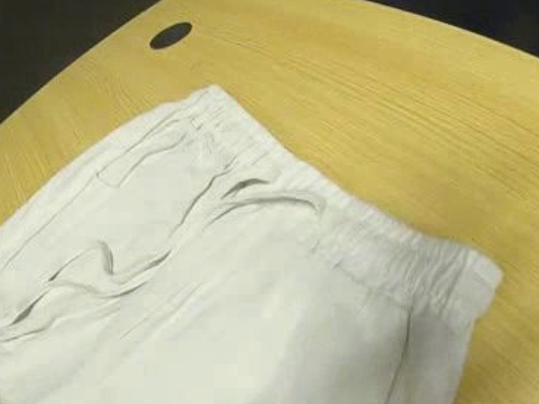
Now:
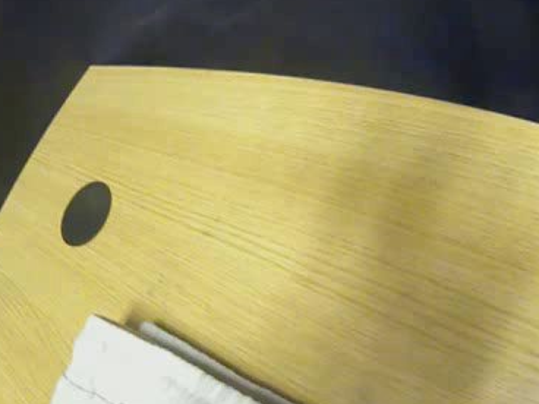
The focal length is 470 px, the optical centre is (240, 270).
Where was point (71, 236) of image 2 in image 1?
[155, 45]
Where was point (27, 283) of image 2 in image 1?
[113, 67]
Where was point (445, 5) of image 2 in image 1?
[480, 8]
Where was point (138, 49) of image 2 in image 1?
out of view
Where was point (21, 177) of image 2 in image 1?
[133, 19]
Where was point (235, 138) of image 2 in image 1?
[283, 12]
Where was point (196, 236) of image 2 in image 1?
[239, 48]
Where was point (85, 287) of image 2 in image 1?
[155, 69]
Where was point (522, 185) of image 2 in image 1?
[425, 44]
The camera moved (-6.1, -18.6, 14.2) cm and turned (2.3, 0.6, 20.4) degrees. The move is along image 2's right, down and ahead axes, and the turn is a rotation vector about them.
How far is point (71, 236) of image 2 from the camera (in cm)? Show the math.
Match in image 1: (155, 45)
Lens distortion: too large to triangulate
Estimated depth ≈ 33.8 cm
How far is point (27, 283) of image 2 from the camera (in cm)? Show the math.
Match in image 1: (113, 67)
Lens distortion: too large to triangulate
Estimated depth ≈ 35.0 cm
